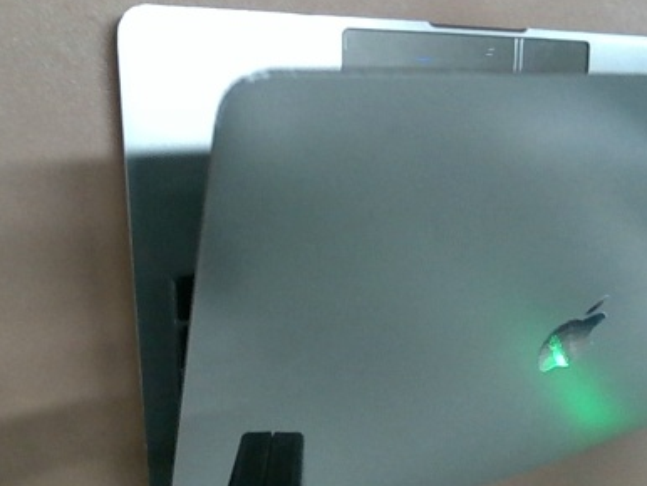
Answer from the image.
Q1. which one is more distant the surface at (x=595, y=106) or the surface at (x=604, y=344)
A1. surface at (x=604, y=344)

Q2. Need depth of the surface at (x=542, y=461) from the camera. Measure in inches. Digits only.
A2. 13.4

Q3. depth of the surface at (x=490, y=371)
Measure in inches. Digits only.
A3. 9.7

Q4. From this vantage point, how far off is the surface at (x=307, y=185)? Measure in inches. Digits only.
A4. 5.8

